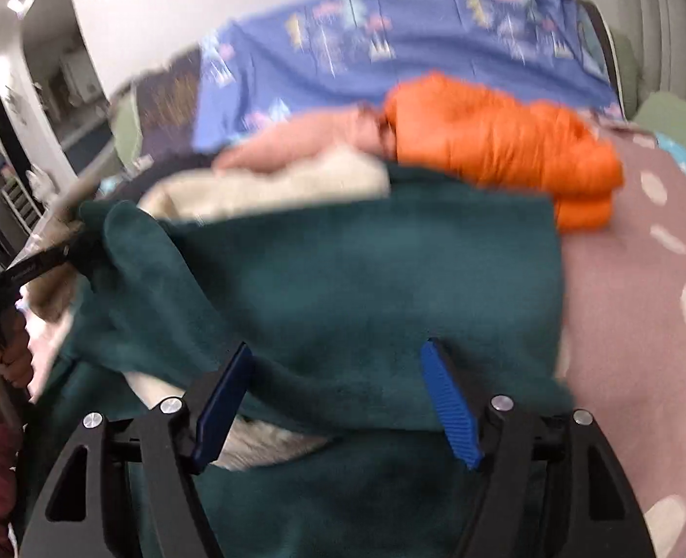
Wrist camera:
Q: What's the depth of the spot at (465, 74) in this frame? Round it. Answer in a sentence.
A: The distance between the lens and the spot at (465, 74) is 68 centimeters.
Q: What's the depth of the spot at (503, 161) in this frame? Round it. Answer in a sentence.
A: The distance between the lens and the spot at (503, 161) is 19 centimeters.
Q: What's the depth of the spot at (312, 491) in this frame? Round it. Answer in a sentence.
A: The distance between the lens and the spot at (312, 491) is 14 centimeters.
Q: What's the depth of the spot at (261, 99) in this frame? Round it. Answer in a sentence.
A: The distance between the lens and the spot at (261, 99) is 86 centimeters.
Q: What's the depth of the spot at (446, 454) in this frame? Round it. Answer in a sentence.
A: The distance between the lens and the spot at (446, 454) is 13 centimeters.
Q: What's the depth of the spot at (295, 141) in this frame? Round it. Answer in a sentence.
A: The distance between the lens and the spot at (295, 141) is 29 centimeters.
